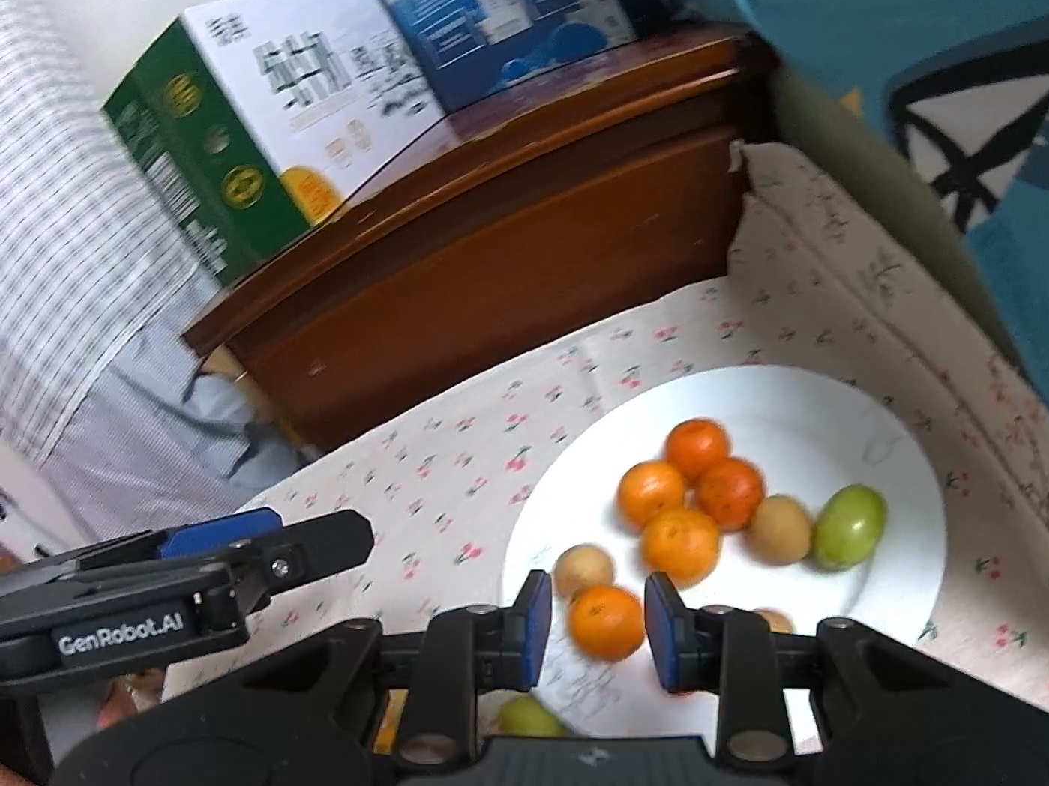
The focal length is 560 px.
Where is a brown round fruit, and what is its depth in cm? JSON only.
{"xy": [780, 525], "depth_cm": 21.6}
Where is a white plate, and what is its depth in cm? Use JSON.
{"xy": [814, 434], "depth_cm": 25.9}
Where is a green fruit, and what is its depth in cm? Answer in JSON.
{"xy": [847, 532], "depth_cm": 20.1}
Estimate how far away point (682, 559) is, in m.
0.223
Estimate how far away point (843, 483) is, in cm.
23.7
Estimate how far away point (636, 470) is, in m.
0.256
